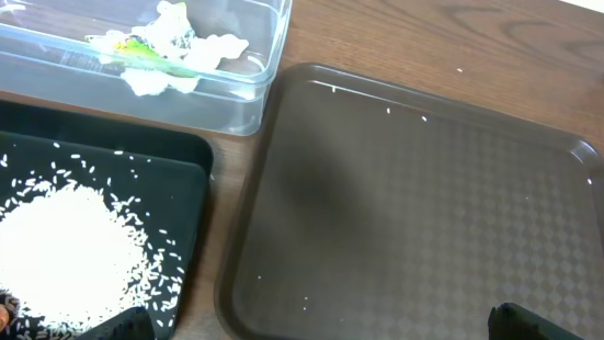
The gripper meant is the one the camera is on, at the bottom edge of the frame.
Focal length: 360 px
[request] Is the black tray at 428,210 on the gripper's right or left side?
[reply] Right.
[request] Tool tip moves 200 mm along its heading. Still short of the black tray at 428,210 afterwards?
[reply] Yep.
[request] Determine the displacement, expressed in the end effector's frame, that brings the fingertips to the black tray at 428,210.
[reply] 109 mm right; 102 mm down; 257 mm forward.
